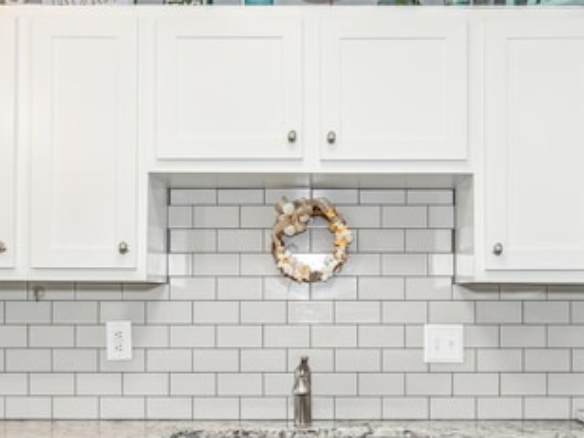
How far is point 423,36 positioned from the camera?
225cm

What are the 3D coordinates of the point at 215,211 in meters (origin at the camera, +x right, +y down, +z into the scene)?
(-0.24, -0.02, 2.49)

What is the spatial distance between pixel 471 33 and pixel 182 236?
3.37 ft

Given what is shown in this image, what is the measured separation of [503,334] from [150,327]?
43.5 inches

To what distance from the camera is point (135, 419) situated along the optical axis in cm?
241

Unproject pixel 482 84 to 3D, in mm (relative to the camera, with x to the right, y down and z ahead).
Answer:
(521, -367, 2258)

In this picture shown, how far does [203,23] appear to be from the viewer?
222 centimetres

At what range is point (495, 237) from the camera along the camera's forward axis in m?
2.23

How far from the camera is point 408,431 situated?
232 centimetres

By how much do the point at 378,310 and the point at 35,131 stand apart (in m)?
1.16

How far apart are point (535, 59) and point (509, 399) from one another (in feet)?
3.34

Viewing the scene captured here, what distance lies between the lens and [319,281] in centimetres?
247

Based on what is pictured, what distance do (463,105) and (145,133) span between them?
0.88m

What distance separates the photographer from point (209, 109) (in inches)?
86.8

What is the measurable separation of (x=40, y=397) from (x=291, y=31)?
1.34 meters

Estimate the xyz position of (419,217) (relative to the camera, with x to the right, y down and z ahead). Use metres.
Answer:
(0.40, 0.00, 2.51)

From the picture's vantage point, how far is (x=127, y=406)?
94.9 inches

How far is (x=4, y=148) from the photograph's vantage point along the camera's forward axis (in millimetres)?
2162
